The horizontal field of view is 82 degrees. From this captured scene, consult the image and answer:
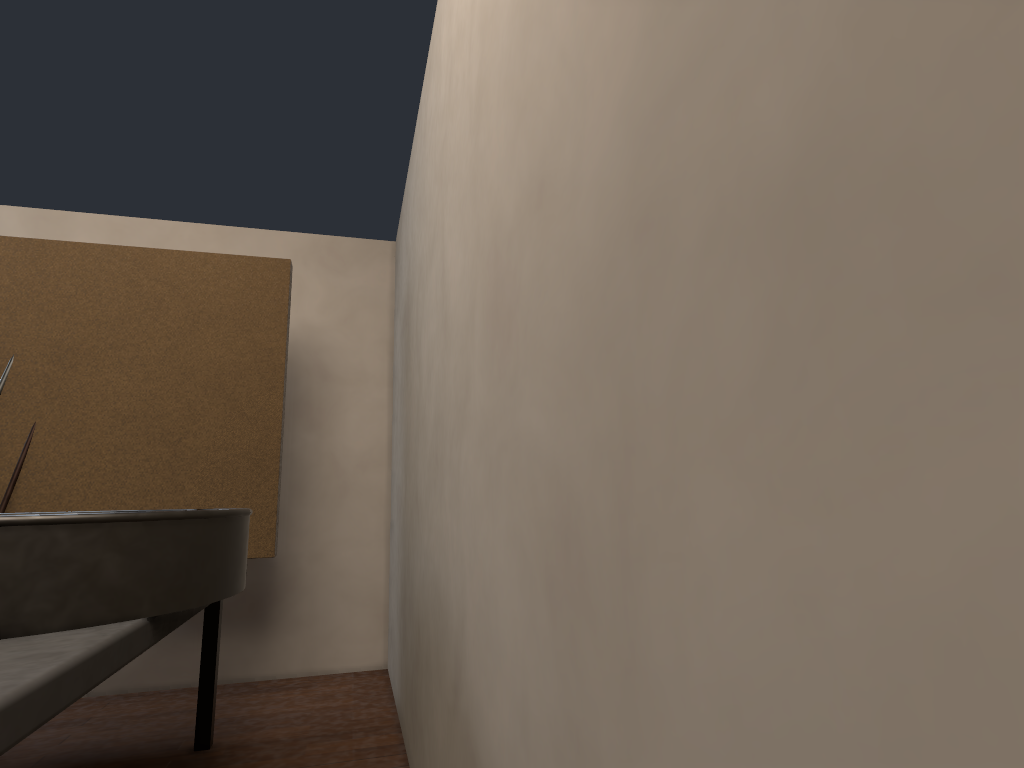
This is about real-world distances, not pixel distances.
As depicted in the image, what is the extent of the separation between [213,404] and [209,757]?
148.3 centimetres

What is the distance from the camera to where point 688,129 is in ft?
1.477

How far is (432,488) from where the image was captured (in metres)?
1.799

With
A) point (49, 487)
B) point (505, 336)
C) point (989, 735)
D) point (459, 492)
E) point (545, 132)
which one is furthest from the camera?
point (49, 487)

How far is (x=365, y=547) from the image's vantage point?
3.543m

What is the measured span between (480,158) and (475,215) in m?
0.116

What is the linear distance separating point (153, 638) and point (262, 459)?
1510mm

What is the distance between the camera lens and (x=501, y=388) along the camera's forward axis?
99.6 cm

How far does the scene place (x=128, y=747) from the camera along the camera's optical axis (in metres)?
2.398

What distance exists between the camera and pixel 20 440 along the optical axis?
2.578m

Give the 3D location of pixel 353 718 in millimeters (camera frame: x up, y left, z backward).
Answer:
(-1528, 724, -2667)

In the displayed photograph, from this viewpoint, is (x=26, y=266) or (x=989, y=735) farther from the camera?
(x=26, y=266)

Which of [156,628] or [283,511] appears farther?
[283,511]

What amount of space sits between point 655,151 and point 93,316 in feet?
10.084

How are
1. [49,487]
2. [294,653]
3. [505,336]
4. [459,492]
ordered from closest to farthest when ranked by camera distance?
[505,336], [459,492], [49,487], [294,653]

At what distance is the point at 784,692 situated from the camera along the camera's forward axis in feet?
1.095

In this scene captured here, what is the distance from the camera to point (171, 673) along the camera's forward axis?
10.374ft

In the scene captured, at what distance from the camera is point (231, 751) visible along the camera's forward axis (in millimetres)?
2338

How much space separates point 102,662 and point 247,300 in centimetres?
215.6

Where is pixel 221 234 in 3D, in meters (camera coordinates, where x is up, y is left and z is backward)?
(0.941, 1.828, -3.675)

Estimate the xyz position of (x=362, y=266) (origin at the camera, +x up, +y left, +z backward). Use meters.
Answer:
(0.779, 0.992, -3.874)

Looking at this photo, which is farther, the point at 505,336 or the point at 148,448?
the point at 148,448

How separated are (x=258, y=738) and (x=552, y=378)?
2.544 metres
